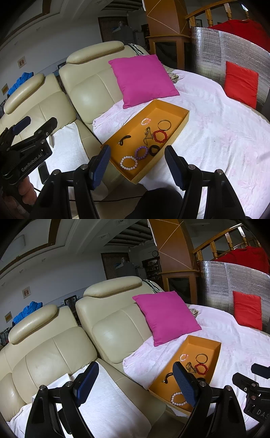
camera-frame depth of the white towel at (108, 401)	34.6 centimetres
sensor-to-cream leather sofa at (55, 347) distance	49.7 centimetres
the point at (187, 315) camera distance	64.9 centimetres
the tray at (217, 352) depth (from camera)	37.4 centimetres
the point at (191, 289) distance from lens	93.2 centimetres
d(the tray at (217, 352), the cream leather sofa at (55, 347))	88.9 centimetres
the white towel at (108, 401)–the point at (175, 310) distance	64.7 centimetres
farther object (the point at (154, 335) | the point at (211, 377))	the point at (154, 335)
